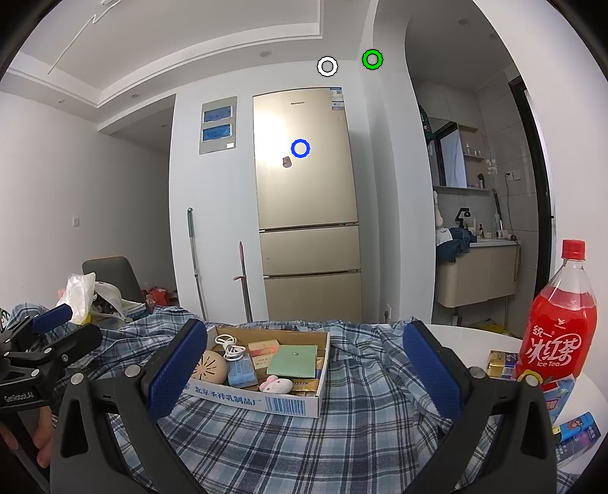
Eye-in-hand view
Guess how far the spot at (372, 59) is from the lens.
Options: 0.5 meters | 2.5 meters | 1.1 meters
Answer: 1.1 meters
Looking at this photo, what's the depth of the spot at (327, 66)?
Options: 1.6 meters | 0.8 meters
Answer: 1.6 meters
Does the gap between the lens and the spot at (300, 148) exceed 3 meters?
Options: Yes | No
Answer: No
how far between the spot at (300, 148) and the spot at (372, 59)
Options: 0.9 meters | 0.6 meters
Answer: 0.9 meters
